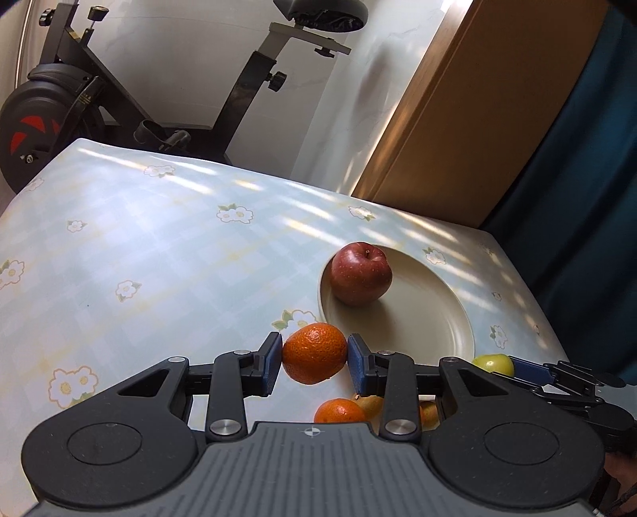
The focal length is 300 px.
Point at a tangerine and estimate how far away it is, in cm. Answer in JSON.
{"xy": [315, 352], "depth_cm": 14.5}
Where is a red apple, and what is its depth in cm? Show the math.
Position in the image: (359, 270)
Edge pixels: (347, 244), (370, 302)
Size in the image = √((370 − 347)² + (302 − 244)²) = 62 px
Real size ≈ 6.1 cm
Depth = focal length × real size / size in the image = 300 × 6.1 / 62 = 29.5 cm
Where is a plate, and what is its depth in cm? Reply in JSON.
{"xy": [419, 320], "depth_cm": 33.4}
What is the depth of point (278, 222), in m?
0.37
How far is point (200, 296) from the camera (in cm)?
26.0
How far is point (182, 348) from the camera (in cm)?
22.1
